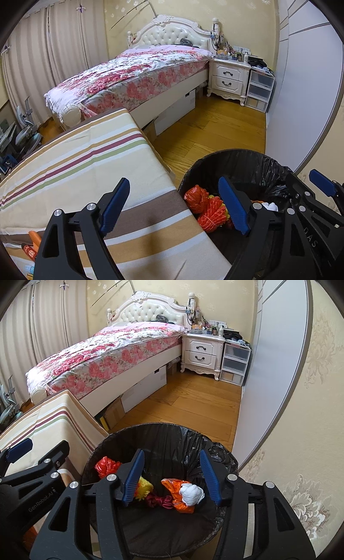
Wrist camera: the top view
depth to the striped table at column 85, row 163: 0.189 metres
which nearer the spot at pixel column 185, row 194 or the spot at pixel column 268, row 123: the spot at pixel column 185, row 194
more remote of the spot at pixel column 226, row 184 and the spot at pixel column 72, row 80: the spot at pixel column 72, row 80
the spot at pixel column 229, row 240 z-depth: 0.201 metres
